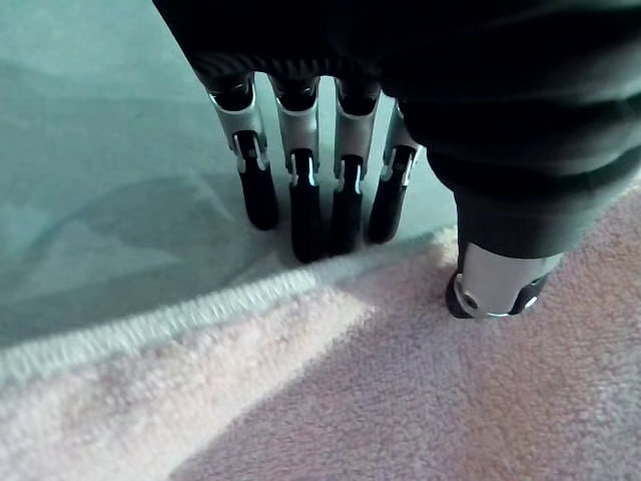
**Question:** What's the camera's distance to the point at [79, 463]?
a. 10 cm
b. 48 cm
c. 5 cm
d. 22 cm
**Answer:** a

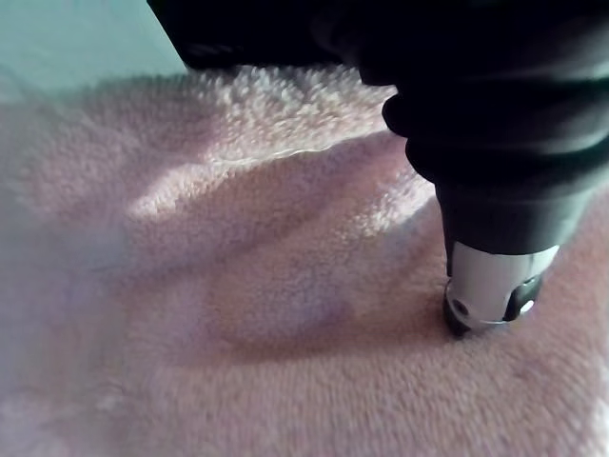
**Question:** What's the camera's distance to the point at [494, 252]?
a. 8 cm
b. 29 cm
c. 4 cm
d. 15 cm
**Answer:** a

